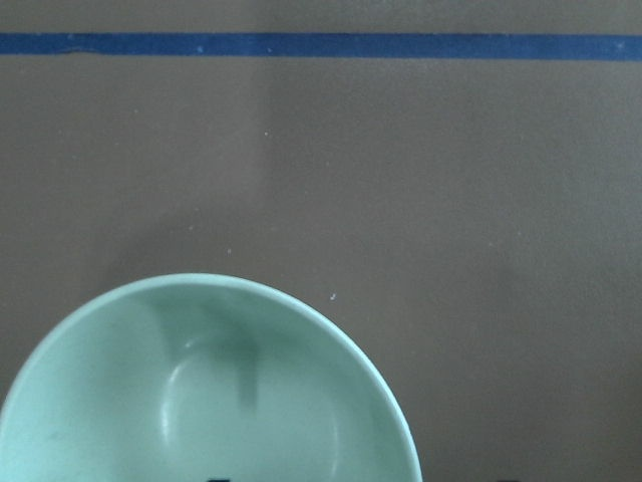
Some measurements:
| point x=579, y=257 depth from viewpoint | 18.0 centimetres. |
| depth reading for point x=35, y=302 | 20.5 centimetres. |
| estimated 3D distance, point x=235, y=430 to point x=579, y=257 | 15.0 centimetres. |
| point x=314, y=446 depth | 17.9 centimetres. |
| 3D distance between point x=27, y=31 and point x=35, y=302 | 12.1 centimetres. |
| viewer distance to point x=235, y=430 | 18.3 centimetres. |
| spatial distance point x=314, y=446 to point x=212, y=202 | 10.6 centimetres. |
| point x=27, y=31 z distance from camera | 20.6 centimetres. |
